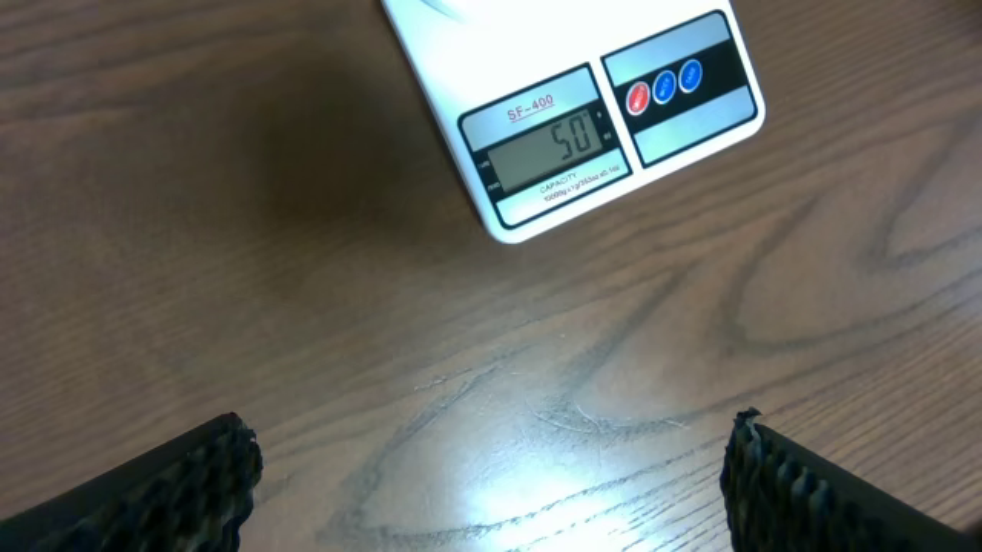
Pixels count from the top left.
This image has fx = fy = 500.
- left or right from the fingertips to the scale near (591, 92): right
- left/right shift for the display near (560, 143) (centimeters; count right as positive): 3.0
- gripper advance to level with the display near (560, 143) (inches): 6.3
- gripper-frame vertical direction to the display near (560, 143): up
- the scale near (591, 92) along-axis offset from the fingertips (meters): 0.171
